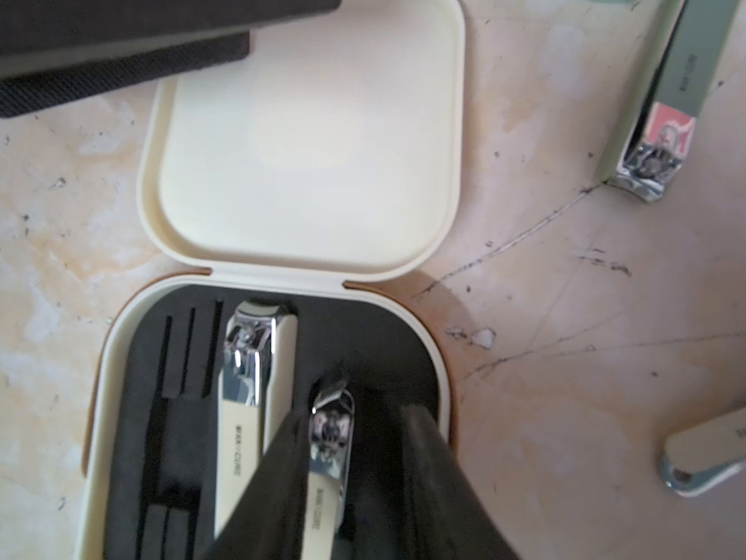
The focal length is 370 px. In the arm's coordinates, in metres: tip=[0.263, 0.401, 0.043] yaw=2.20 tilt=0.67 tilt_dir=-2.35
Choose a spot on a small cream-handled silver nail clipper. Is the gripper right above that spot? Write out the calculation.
Small cream-handled silver nail clipper: pixel (327, 479)
Going straight down, the gripper lands at: (354, 429)
Error right in the picture ~ -0.008 m
Error up in the picture ~ -0.013 m
Picture right, in the arm's axes = (cos(yaw), sin(yaw)) = (cos(2.20), sin(2.20)) = (-0.589, 0.808)
Picture up, in the arm's axes = (-sin(yaw), cos(yaw)) = (-0.808, -0.589)
Move = error right * picture right + error up * picture up = -0.008 * (-0.589, 0.808) + (-0.013) * (-0.808, -0.589) = (0.015, 0.001) m
New position = tip + move = (0.263, 0.401) + (0.015, 0.001) = (0.278, 0.402) m
Distance to move = sqrt(0.015**2 + 0.001**2) = 0.015 m
Lined up (within 0.02 m)? 0.015 < 0.02, so yes
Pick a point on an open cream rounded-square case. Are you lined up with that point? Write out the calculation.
Open cream rounded-square case: pixel (110, 381)
Going straight down, the gripper lands at: (354, 429)
Error right in the picture ~ -0.077 m
Error up in the picture ~ 0.010 m
Picture right, in the arm's axes = (cos(yaw), sin(yaw)) = (cos(2.20), sin(2.20)) = (-0.589, 0.808)
Picture up, in the arm's axes = (-sin(yaw), cos(yaw)) = (-0.808, -0.589)
Move = error right * picture right + error up * picture up = -0.077 * (-0.589, 0.808) + 0.010 * (-0.808, -0.589) = (0.037, -0.068) m
New position = tip + move = (0.263, 0.401) + (0.037, -0.068) = (0.300, 0.333) m
Distance to move = sqrt(0.037**2 + (-0.068)**2) = 0.077 m
Lined up (within 0.02 m)? 0.077 >= 0.02, so no
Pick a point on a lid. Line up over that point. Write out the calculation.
Lid: pixel (306, 134)
Going straight down, the gripper lands at: (354, 429)
Error right in the picture ~ -0.019 m
Error up in the picture ~ 0.089 m
Picture right, in the arm's axes = (cos(yaw), sin(yaw)) = (cos(2.20), sin(2.20)) = (-0.589, 0.808)
Picture up, in the arm's axes = (-sin(yaw), cos(yaw)) = (-0.808, -0.589)
Move = error right * picture right + error up * picture up = -0.019 * (-0.589, 0.808) + 0.089 * (-0.808, -0.589) = (-0.061, -0.068) m
New position = tip + move = (0.263, 0.401) + (-0.061, -0.068) = (0.202, 0.333) m
Distance to move = sqrt((-0.061)**2 + (-0.068)**2) = 0.091 m
Lined up to begin with (within 0.02 m)? 0.091 >= 0.02, so no
